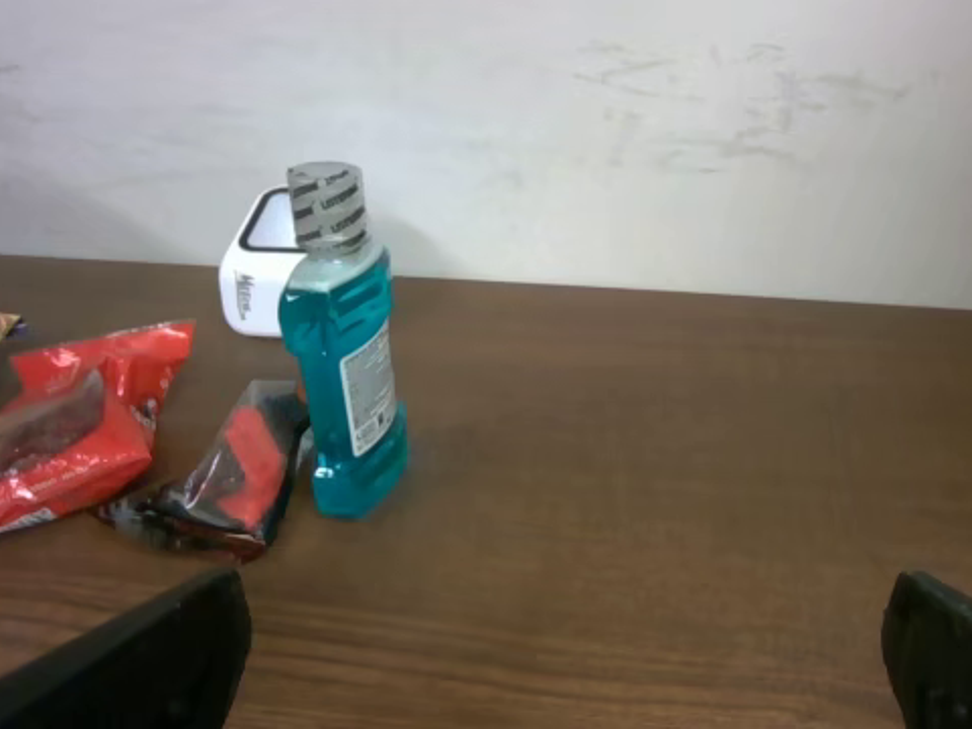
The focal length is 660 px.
Input: Would a small leftward step of the gripper, as seen by the wrist camera, shrink its side-to-side gap to the bottle at x=337, y=296?
Output: yes
Input: If the robot turned its wrist camera as little as possible so that the red candy bag at x=57, y=454 just slipped out of view, would it turn left or right?
Output: right
